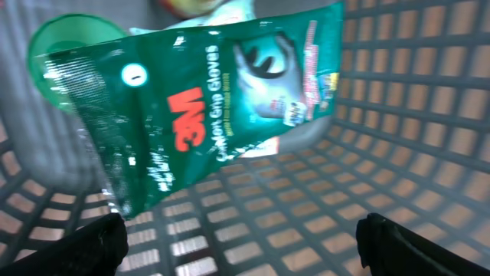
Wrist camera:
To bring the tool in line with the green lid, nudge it left.
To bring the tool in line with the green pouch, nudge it left.
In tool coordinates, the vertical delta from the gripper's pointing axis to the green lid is 6.5 centimeters up.
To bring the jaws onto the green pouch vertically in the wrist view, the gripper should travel 1.7 centimeters up.
